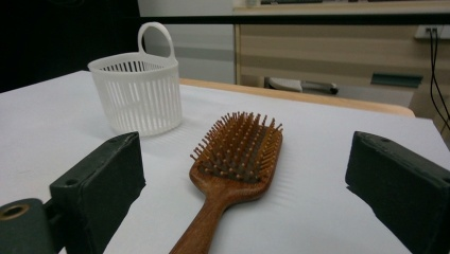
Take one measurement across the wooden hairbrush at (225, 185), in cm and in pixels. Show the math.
Physical size ≈ 7.1 cm
Opposite edges: (190, 177), (261, 195)
Size in pixels = √((261 − 190)² + (195 − 177)²) = 73 px
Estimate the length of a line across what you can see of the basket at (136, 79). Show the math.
Physical size ≈ 11.3 cm
Opposite edges: (100, 97), (177, 69)
Size in pixels = √((177 − 100)² + (97 − 69)²) = 82 px
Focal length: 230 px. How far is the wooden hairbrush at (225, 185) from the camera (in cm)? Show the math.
Depth = focal length × physical size / size in pixels = 230 × 7.1 / 73 = 22.4 cm
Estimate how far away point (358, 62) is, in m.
1.242
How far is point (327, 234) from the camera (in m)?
0.183
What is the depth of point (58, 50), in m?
0.936
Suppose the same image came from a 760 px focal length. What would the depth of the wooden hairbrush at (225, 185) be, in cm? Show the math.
Depth = focal length × physical size / size in pixels = 760 × 7.1 / 73 = 73.9 cm
